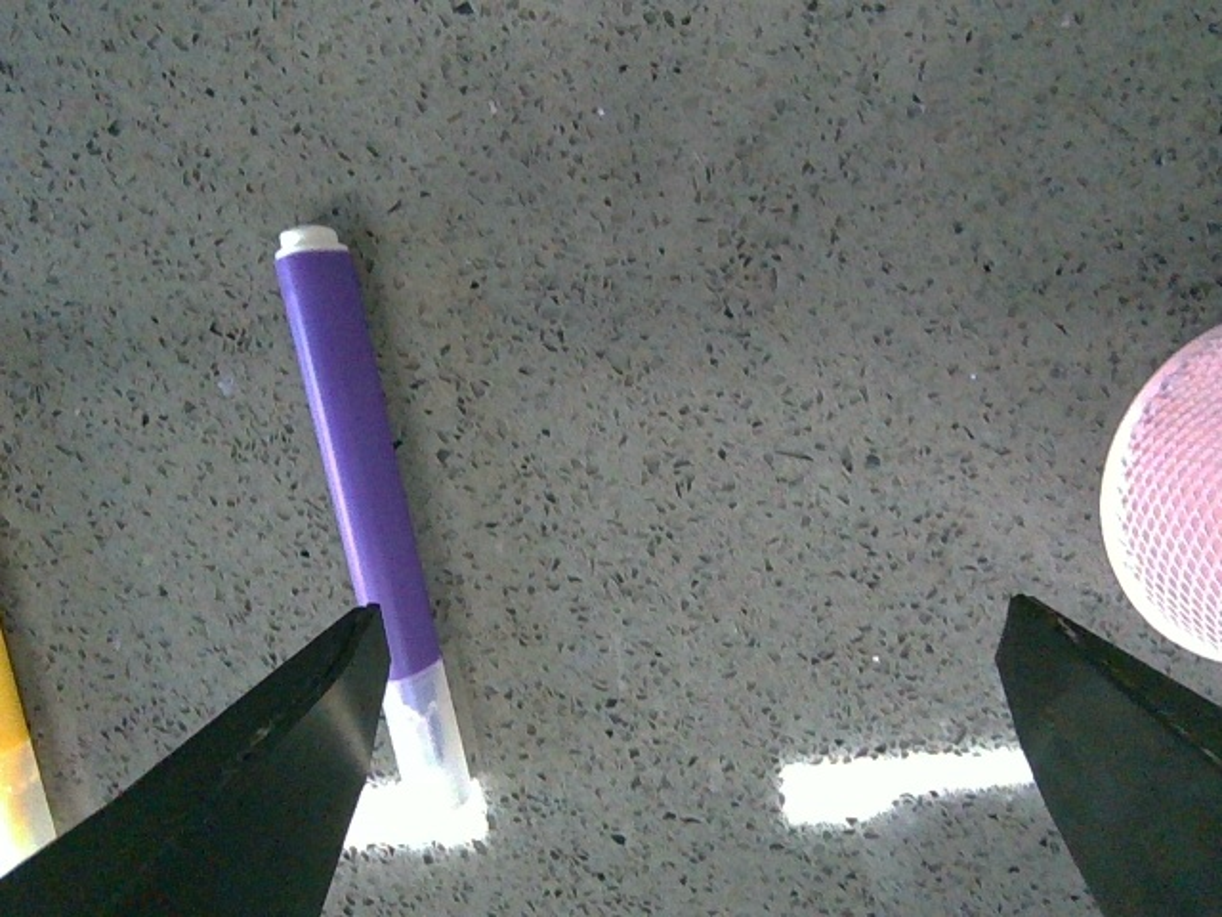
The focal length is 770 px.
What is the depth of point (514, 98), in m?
0.16
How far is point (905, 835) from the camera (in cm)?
17.8
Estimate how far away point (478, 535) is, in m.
0.17
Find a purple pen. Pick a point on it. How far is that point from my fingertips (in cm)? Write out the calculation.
Where the fingertips would meet: at (677, 630), depth ≈ 10.2 cm
Purple pen: at (359, 484), depth ≈ 16.3 cm
Ahead = object depth - fingertip depth = 16.3 - 10.2 = 6.1 cm
Right of the fingertips ≈ -6.2 cm
Down from the fingertips ≈ -1.8 cm
Straight-line distance = sqrt(ahead^2 + right^2 + down^2) = sqrt(6.1^2 + (-6.2)^2 + (-1.8)^2) = 8.9 cm
